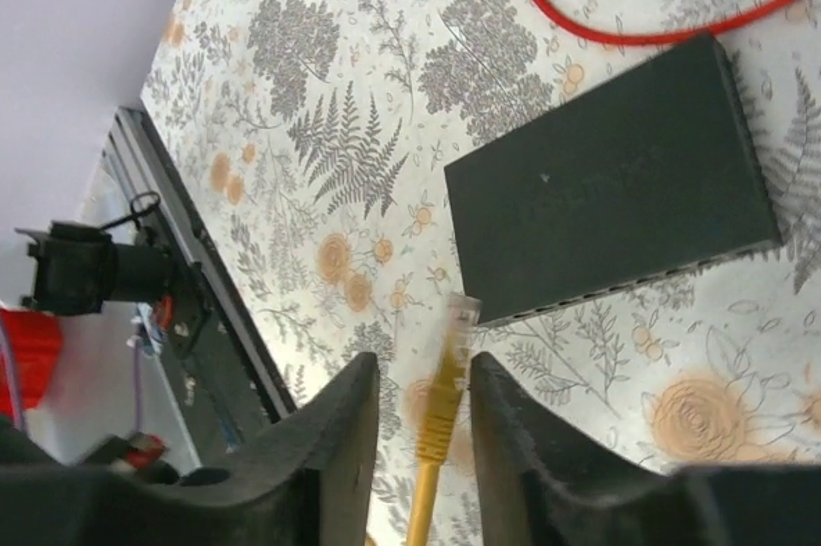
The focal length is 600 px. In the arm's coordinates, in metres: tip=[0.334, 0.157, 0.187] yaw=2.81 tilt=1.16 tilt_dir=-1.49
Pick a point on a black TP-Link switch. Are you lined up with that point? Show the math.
Black TP-Link switch: at (610, 196)
Where the gripper would land if lowered vertically: (692, 361)
Offset right in the picture ≈ -0.025 m
Offset up in the picture ≈ 0.080 m
Picture right, in the arm's axes = (cos(yaw), sin(yaw)) = (cos(2.81), sin(2.81)) = (-0.946, 0.326)
Picture up, in the arm's axes = (-sin(yaw), cos(yaw)) = (-0.326, -0.946)
Move = offset right × picture right + offset up × picture up = -0.025 × (-0.946, 0.326) + 0.080 × (-0.326, -0.946) = (-0.002, -0.084) m
Target = tip + move = (0.334, 0.157) + (-0.002, -0.084) = (0.332, 0.073) m
Distance to move = √((-0.002)² + (-0.084)²) = 0.084 m
Lined up (within 0.02 m)? 0.084 ≥ 0.02, so no
